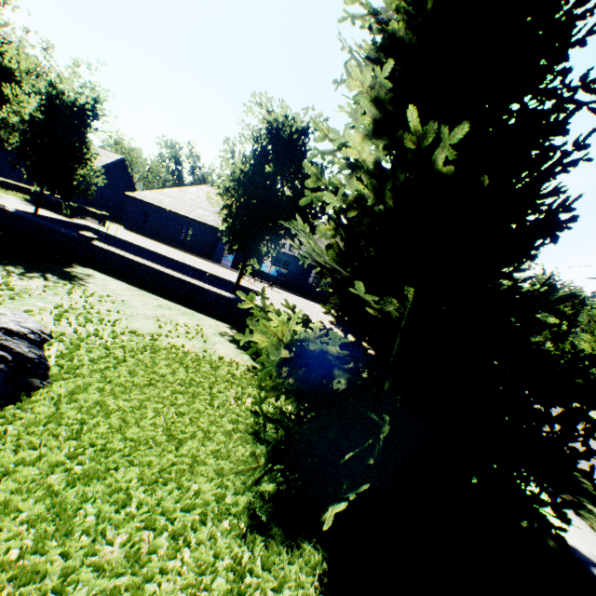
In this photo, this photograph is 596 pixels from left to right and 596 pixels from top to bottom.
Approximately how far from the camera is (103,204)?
37500 mm

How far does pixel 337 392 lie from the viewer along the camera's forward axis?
409 centimetres

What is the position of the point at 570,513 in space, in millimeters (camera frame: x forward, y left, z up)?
(5316, -4860, -3846)

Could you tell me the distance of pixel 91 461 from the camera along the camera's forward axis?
9.43ft

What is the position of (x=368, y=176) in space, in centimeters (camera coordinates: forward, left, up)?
(373, -88, 152)

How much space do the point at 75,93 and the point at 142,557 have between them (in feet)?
51.3

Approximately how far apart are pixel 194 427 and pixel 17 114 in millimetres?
13200

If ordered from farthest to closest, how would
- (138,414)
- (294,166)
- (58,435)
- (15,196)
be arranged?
(15,196) → (294,166) → (138,414) → (58,435)

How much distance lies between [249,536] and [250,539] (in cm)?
3

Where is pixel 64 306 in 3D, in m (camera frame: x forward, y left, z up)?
(6.34, 4.96, -0.19)

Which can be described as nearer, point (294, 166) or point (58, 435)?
point (58, 435)

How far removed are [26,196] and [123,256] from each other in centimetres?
2491

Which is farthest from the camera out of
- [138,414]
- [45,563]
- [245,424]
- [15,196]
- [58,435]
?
[15,196]

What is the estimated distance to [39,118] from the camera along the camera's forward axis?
1082cm

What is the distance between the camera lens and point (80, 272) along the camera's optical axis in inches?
366

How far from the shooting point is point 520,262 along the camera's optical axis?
12.1ft

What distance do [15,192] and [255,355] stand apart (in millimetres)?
30370

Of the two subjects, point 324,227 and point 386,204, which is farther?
point 324,227

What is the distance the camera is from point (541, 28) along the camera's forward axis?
3.60m

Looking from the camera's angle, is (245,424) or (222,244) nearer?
(245,424)

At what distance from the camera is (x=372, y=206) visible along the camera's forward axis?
12.4ft

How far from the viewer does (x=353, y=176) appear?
3.74 m

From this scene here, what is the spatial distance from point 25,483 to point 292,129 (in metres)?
10.6
